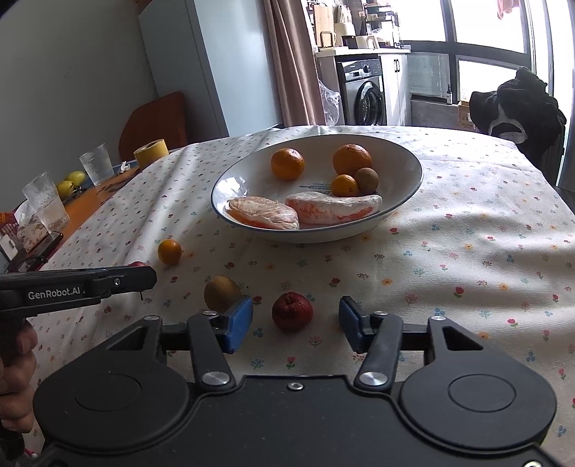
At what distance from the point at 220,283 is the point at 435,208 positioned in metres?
0.21

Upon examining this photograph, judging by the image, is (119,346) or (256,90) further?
(256,90)

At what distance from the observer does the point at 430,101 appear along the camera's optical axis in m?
2.25

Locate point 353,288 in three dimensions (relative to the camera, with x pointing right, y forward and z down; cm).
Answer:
(4.1, 18.3, 3.6)

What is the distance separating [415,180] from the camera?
21.6cm

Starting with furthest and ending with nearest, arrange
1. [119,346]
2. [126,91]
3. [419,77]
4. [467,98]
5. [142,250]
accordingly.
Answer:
[419,77]
[467,98]
[126,91]
[142,250]
[119,346]

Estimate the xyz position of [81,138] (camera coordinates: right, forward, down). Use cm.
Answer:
(-105.3, 94.2, -48.7)

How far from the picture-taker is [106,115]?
1011mm

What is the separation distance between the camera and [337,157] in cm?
28.5

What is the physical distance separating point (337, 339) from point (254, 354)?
2.06 inches

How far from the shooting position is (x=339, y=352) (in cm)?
14.6

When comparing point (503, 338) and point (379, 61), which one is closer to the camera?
point (503, 338)

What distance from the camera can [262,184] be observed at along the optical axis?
31.0cm

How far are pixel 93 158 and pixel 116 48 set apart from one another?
902 mm

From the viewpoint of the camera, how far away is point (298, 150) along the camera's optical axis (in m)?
0.34

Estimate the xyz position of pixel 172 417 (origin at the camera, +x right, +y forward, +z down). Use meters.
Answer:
(-0.024, 0.040, 0.036)

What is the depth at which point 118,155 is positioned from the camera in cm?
114.1

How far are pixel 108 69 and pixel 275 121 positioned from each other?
95.6cm

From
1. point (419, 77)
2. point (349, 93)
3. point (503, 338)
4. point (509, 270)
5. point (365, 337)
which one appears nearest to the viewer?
point (365, 337)

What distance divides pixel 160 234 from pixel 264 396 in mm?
283

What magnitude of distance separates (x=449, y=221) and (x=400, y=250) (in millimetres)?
60

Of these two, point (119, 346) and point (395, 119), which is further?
point (395, 119)

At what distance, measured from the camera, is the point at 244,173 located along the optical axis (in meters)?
0.31
